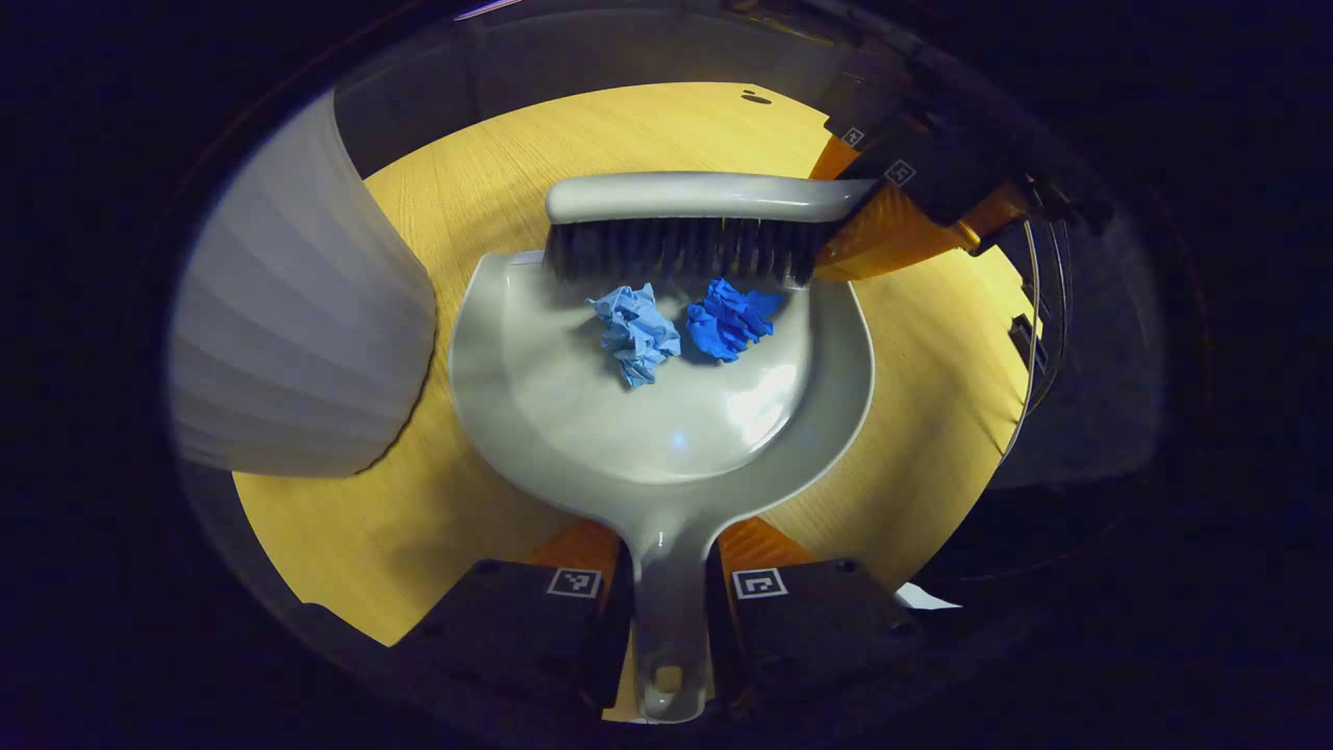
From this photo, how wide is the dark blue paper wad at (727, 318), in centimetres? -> ~3.9 centimetres
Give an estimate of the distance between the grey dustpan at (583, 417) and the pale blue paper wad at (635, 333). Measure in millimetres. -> ~49 millimetres
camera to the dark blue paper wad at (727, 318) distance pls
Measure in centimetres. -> ~13.9 centimetres
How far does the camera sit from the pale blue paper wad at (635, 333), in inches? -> ~5.3 inches
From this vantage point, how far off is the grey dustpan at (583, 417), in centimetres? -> ~14.7 centimetres
